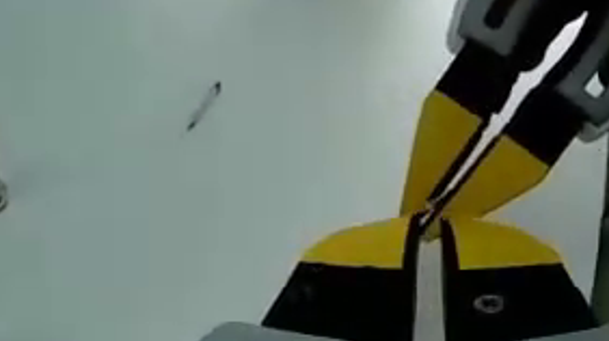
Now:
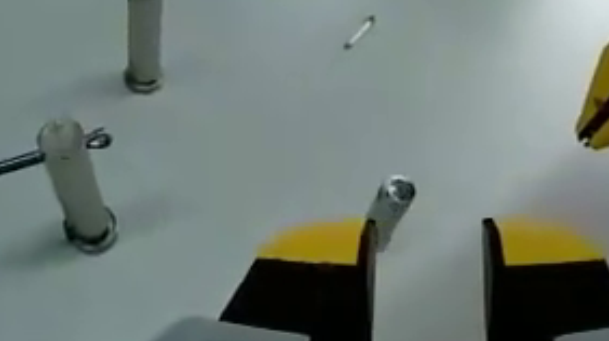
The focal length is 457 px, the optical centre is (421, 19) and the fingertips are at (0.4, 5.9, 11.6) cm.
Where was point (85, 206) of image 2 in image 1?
out of view
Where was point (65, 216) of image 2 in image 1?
out of view
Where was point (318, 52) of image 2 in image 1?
[163, 136]
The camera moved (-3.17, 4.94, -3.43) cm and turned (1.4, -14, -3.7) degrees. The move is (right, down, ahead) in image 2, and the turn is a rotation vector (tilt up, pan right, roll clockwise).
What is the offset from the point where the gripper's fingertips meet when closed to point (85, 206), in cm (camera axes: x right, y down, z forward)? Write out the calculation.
Same point in image 1: out of view, so can't triangulate
Depth by eye ≈ 12.8 cm
Right of the camera ≈ -12.8 cm
Down from the camera ≈ 7.1 cm
From the fingertips = (right, down, depth) − fingertips = (-12.8, 7.1, 12.8) − (0.4, 5.9, 11.6) = (-13.2, 1.2, 1.2) cm
Between the fingers? no
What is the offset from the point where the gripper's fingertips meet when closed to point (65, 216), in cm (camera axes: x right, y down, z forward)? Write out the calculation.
Same point in image 1: out of view, so can't triangulate
Depth by eye ≈ 12.8 cm
Right of the camera ≈ -14.2 cm
Down from the camera ≈ 7.9 cm
From the fingertips = (right, down, depth) − fingertips = (-14.2, 7.9, 12.8) − (0.4, 5.9, 11.6) = (-14.6, 2.0, 1.2) cm
Between the fingers? no
